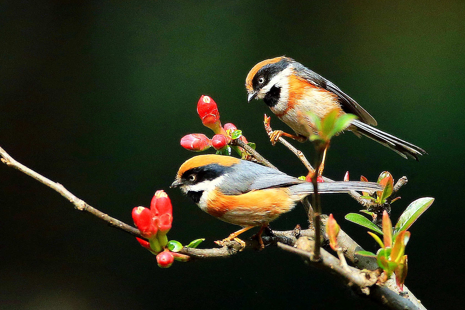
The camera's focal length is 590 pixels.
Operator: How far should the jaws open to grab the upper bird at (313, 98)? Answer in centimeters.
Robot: 3.7 cm
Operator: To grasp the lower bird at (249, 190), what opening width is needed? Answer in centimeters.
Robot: 4.0 cm
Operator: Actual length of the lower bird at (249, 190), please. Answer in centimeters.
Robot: 10.0 cm
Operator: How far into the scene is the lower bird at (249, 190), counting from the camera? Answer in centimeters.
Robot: 29.2 cm
